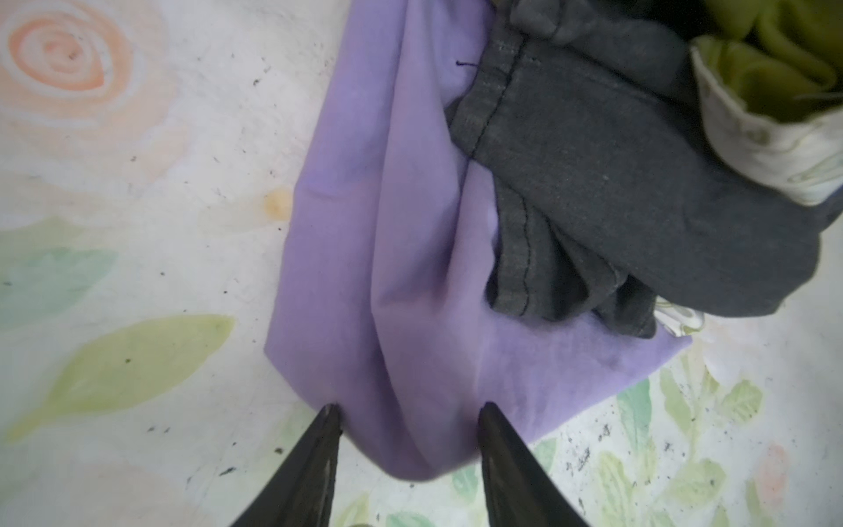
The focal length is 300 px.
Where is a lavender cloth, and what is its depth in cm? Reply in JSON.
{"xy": [390, 341], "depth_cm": 9.1}
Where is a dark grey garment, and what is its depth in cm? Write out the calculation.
Position in the image: (584, 130)
Opposite edges: (626, 316), (662, 27)
Size in pixels = √((662 - 626)² + (316 - 27)²) = 291 px
True size ≈ 10.9 cm
Depth = focal length × true size / size in pixels = 300 × 10.9 / 291 = 11.2 cm
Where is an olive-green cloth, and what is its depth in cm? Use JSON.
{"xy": [762, 52], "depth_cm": 9.0}
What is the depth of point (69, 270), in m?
0.10
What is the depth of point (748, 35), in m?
0.09
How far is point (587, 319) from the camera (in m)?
0.14
